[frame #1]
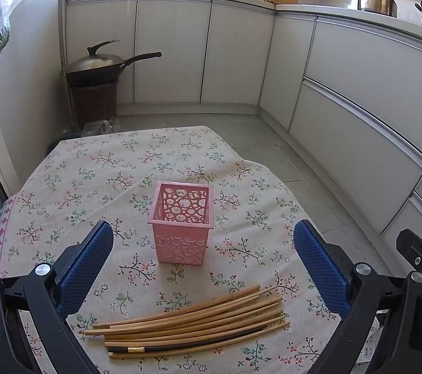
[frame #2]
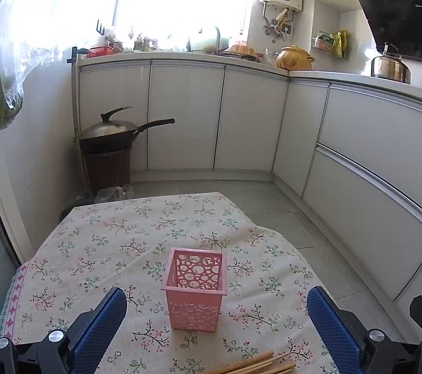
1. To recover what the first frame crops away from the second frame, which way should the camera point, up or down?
Up.
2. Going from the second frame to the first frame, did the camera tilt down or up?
Down.
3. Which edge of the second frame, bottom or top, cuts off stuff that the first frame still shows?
Bottom.
